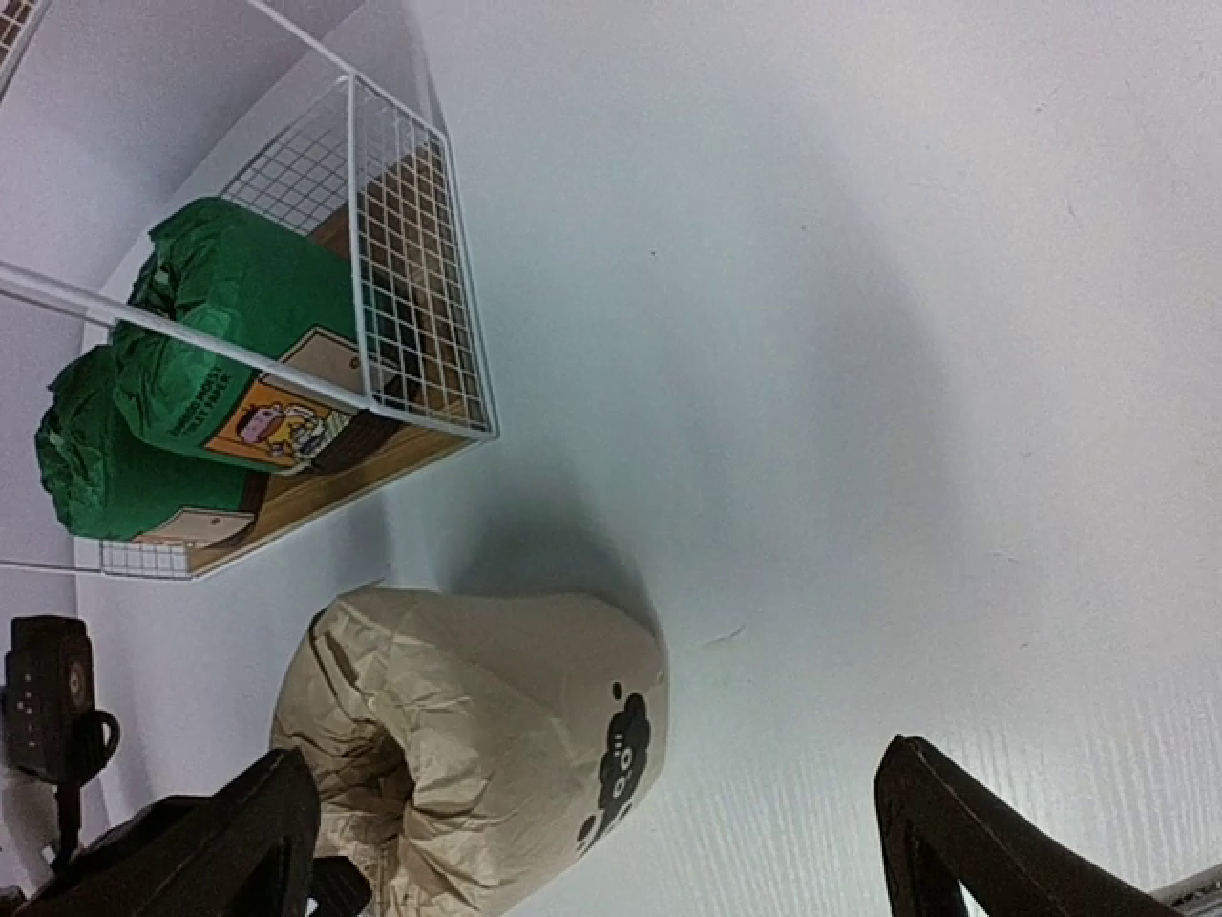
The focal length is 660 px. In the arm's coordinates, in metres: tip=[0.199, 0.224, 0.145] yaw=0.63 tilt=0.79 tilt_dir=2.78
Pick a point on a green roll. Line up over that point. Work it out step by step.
Green roll: pixel (117, 488)
Where the gripper would land: (796, 664)
Error right in the picture ≈ -0.301 m
Error up in the picture ≈ 0.073 m
Picture right, in the arm's axes = (cos(yaw), sin(yaw)) = (cos(0.63), sin(0.63)) = (0.808, 0.589)
Picture up, in the arm's axes = (-sin(yaw), cos(yaw)) = (-0.589, 0.808)
Move = error right × picture right + error up × picture up = -0.301 × (0.808, 0.589) + 0.073 × (-0.589, 0.808) = (-0.286, -0.118) m
Target = tip + move = (0.199, 0.224) + (-0.286, -0.118) = (-0.087, 0.106) m
Length of the move = √((-0.286)² + (-0.118)²) = 0.309 m
Lined up before the move (within 0.02 m)? 0.309 ≥ 0.02, so no
